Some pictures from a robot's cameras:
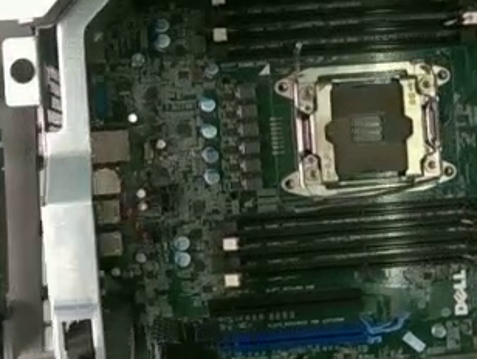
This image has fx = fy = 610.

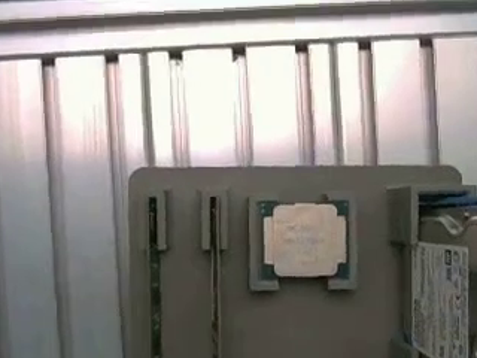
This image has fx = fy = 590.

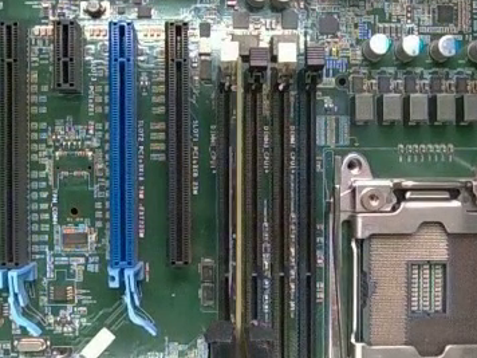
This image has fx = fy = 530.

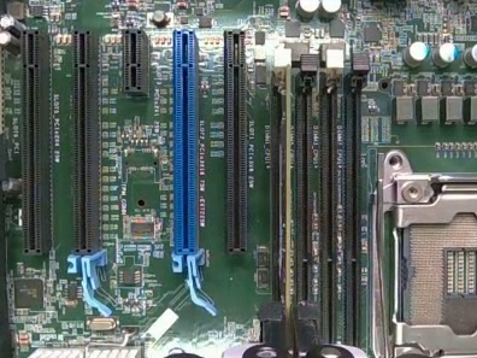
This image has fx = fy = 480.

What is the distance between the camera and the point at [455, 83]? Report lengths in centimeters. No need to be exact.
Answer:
roughly 20 centimetres
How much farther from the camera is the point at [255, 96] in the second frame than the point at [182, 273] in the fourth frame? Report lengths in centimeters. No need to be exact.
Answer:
17 centimetres
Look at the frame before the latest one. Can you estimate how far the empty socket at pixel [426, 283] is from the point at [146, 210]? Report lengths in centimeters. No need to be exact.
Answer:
roughly 11 centimetres
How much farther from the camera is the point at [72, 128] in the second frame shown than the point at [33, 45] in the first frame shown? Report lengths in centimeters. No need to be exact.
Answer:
16 centimetres
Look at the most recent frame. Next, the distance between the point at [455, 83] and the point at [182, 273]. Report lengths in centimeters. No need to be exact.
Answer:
roughly 14 centimetres
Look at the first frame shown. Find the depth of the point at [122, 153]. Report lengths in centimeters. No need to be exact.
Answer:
roughly 32 centimetres
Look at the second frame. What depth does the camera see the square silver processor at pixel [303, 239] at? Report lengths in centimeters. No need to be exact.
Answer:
roughly 35 centimetres
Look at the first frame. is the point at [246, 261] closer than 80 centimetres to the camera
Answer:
yes
